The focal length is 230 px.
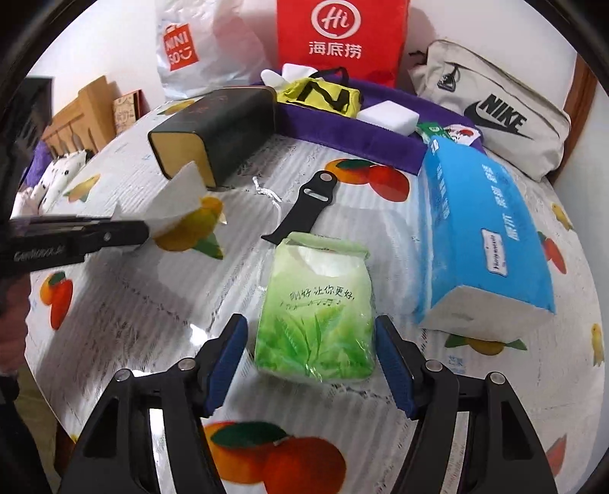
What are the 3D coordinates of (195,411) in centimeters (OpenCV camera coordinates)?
(-3.6, 4.8, 5.6)

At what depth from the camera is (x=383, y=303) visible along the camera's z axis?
13.8 cm

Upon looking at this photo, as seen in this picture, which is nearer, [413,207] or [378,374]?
[378,374]

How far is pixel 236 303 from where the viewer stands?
5.33 inches

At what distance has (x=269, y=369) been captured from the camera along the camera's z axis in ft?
0.320

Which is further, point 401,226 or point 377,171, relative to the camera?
point 377,171

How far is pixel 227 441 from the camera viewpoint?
0.296 ft

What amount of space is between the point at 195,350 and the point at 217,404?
0.060m

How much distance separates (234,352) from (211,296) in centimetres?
5.4

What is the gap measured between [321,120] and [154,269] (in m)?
0.211

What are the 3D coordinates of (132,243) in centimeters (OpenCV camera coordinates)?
(-13.0, -1.1, 13.6)

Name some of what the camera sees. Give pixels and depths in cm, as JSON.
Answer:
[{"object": "green tissue pack", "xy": [316, 312], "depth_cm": 10.8}, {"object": "tin", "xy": [225, 125], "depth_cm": 16.3}, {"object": "purple towel", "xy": [343, 125], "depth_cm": 21.1}, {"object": "black watch strap", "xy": [305, 209], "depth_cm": 17.8}, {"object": "blue tissue box", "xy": [483, 236], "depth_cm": 9.9}]

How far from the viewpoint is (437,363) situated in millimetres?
72

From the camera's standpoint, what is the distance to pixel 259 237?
165 millimetres

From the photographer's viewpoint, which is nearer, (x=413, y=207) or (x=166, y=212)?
(x=166, y=212)

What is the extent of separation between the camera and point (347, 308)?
109 mm

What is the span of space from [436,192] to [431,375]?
124 millimetres

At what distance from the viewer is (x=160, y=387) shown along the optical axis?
2.46 inches
